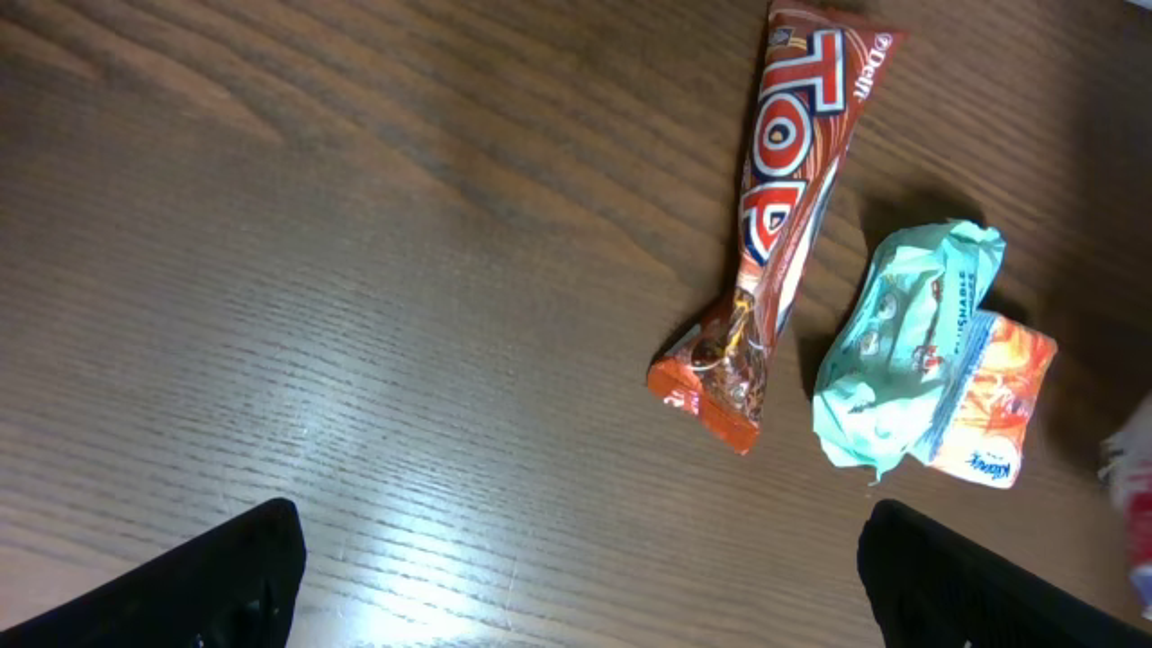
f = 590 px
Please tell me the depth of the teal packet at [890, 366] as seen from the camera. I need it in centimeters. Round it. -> 25
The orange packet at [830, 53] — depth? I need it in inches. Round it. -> 8
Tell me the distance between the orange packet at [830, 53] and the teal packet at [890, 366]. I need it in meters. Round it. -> 0.13
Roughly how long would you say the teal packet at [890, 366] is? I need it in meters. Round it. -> 0.11
